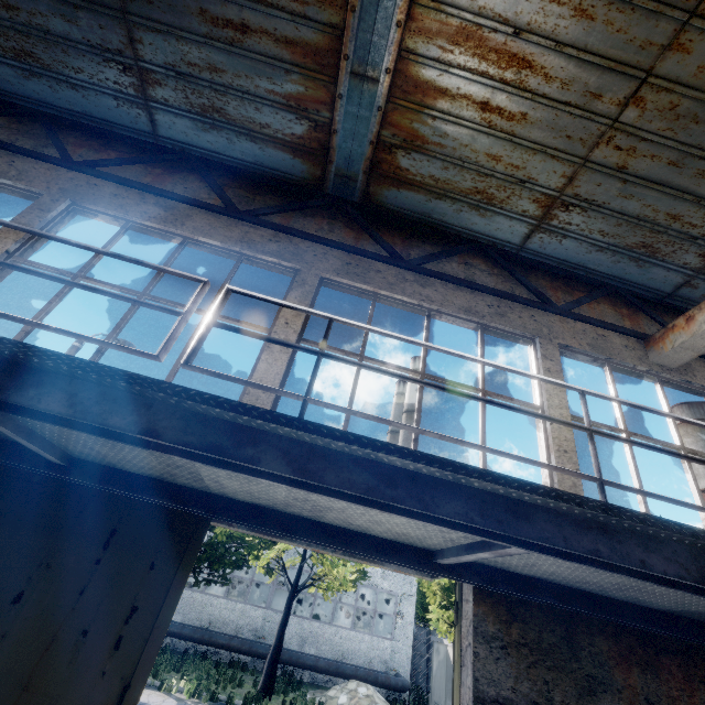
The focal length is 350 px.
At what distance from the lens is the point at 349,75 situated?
17.3ft

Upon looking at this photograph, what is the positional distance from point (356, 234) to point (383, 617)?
31218 millimetres

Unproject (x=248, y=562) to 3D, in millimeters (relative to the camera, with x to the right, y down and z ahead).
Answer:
(-5768, 11627, 19531)

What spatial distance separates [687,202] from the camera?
5.61m

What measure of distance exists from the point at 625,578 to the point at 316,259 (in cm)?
529

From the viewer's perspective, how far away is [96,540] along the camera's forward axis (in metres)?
3.50

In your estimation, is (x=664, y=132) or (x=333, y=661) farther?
(x=333, y=661)

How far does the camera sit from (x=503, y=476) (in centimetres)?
169

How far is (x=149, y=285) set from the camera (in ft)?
16.4

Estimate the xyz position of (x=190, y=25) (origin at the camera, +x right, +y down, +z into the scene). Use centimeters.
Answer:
(-236, -475, 513)

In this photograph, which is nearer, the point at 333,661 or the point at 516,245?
the point at 516,245

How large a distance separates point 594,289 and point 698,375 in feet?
7.29

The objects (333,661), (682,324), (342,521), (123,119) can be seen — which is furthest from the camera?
(333,661)

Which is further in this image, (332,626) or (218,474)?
(332,626)

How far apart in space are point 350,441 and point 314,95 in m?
5.97

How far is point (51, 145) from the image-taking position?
6125mm

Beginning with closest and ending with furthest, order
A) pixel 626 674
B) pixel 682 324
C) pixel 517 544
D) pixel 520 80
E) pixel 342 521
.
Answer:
pixel 517 544, pixel 342 521, pixel 626 674, pixel 520 80, pixel 682 324

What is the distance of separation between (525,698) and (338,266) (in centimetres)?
563

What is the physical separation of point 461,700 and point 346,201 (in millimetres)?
7212

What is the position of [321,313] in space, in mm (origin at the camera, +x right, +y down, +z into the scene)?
(-182, -227, 2045)

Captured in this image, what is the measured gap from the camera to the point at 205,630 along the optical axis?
19406 mm

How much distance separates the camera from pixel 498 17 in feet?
14.6

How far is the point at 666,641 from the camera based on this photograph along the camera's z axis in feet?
12.2
